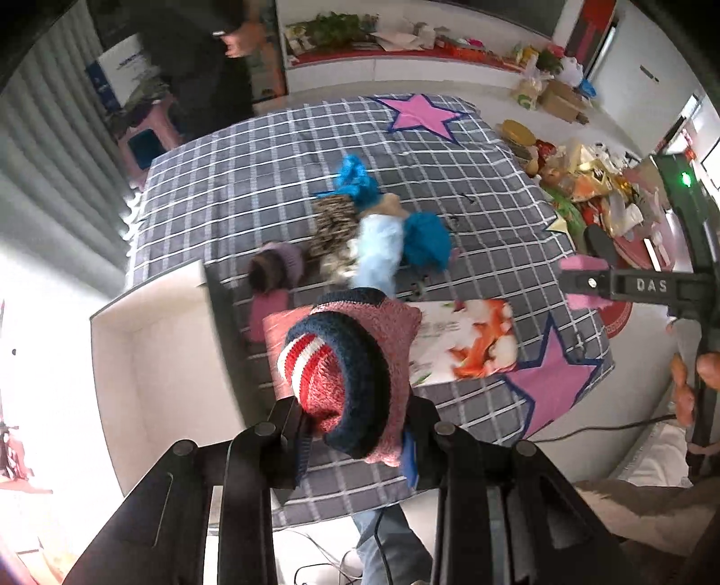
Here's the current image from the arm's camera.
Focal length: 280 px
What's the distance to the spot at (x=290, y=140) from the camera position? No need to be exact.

Around 46 cm

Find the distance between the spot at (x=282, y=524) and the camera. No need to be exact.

Around 26 cm

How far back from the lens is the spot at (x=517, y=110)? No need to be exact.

Around 142 cm

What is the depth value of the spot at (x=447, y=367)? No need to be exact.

Around 28 cm

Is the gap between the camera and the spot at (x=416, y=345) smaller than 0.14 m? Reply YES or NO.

NO

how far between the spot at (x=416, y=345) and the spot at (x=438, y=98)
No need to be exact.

Around 64 cm

